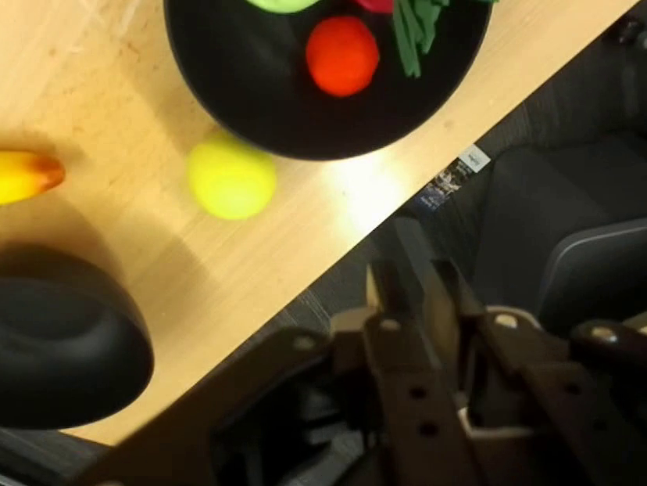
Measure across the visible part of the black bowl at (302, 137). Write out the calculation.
Physical span ≈ 15.6 cm
Edges: (184, 80), (462, 80)
Apparent span = 462 - 184 = 278 px
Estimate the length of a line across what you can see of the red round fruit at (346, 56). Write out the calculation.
Physical span ≈ 4.3 cm
Edges: (305, 56), (378, 56)
Apparent span = 378 - 305 = 73 px
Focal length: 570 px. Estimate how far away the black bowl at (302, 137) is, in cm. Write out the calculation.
Depth = focal length · physical span / apparent span = 570 · 15.6 / 278 = 32.0 cm
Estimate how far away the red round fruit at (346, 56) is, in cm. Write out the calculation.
Depth = focal length · physical span / apparent span = 570 · 4.3 / 73 = 33.6 cm
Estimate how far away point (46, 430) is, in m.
0.469
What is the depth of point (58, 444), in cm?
198.4
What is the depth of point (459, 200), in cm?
159.5
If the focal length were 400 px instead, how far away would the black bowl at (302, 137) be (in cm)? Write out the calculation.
Depth = focal length · physical span / apparent span = 400 · 15.6 / 278 = 22.4 cm
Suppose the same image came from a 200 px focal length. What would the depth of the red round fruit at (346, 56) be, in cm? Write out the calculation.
Depth = focal length · physical span / apparent span = 200 · 4.3 / 73 = 11.8 cm
